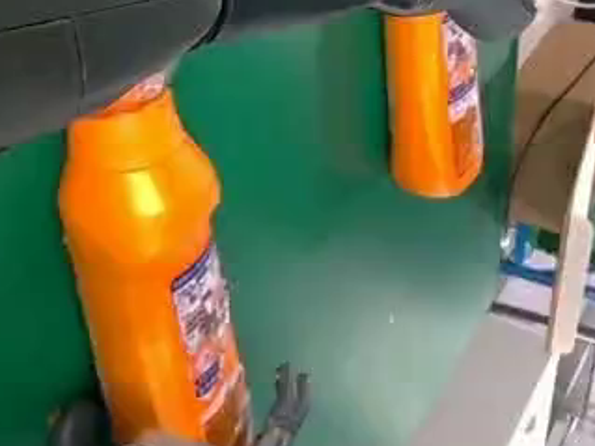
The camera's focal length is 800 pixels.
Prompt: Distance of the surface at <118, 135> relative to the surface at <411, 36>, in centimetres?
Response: About 32.5 cm

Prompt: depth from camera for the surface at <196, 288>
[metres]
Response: About 0.402 m

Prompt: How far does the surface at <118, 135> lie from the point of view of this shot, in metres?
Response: About 0.358 m

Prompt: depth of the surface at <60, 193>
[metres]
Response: About 0.377 m

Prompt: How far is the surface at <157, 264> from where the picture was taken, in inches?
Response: About 14.8 in

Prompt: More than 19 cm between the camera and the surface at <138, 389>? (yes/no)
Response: Yes

